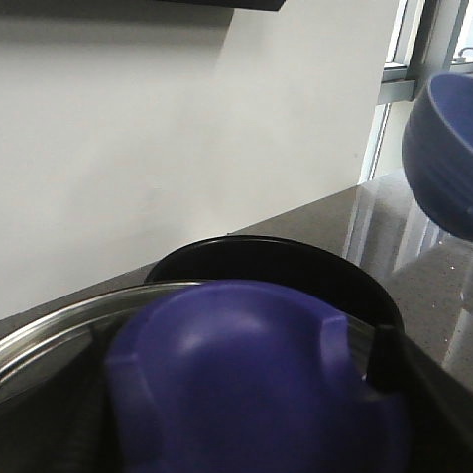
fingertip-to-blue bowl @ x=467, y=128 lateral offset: Right by 0.17m
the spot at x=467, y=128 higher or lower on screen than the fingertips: Higher
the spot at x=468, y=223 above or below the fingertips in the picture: Above
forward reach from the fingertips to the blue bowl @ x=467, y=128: 0.29m
